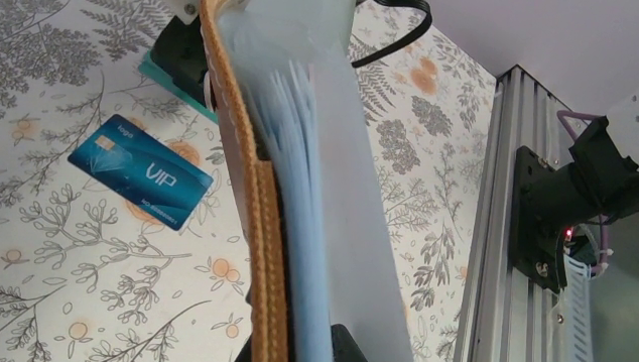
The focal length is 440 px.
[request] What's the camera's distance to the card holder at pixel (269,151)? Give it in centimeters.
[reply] Around 8.0 centimetres
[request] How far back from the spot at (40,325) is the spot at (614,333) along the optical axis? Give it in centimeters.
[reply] Around 26.8 centimetres
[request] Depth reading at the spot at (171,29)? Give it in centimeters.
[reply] Around 24.2 centimetres
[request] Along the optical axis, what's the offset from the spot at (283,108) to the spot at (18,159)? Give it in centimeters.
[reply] Around 17.3 centimetres
